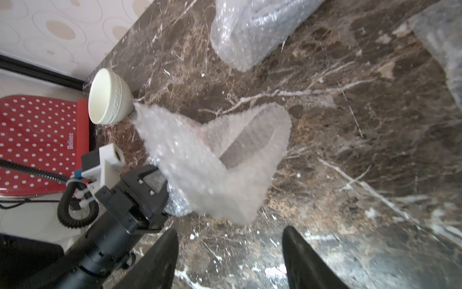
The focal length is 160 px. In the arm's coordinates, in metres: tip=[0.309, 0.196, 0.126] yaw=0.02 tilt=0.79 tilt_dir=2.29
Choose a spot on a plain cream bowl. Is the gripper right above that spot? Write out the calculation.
Plain cream bowl: pixel (111, 97)
Spot straight below the gripper: (285, 200)
Gap right in the picture ~ -0.319 m
Gap up in the picture ~ 0.161 m
Picture right, in the arm's axes = (cos(yaw), sin(yaw)) = (cos(0.02), sin(0.02)) = (1.000, 0.020)
Picture up, in the arm's axes = (-sin(yaw), cos(yaw)) = (-0.020, 1.000)
Move = gap right * picture right + gap up * picture up = -0.319 * (1.000, 0.020) + 0.161 * (-0.020, 1.000) = (-0.322, 0.155) m
New position = tip + move = (0.309, 0.196) + (-0.322, 0.155) = (-0.013, 0.351) m
Length of the move = sqrt((-0.322)**2 + 0.155**2) = 0.357 m
Lined up (within 0.02 m)? 0.357 >= 0.02, so no
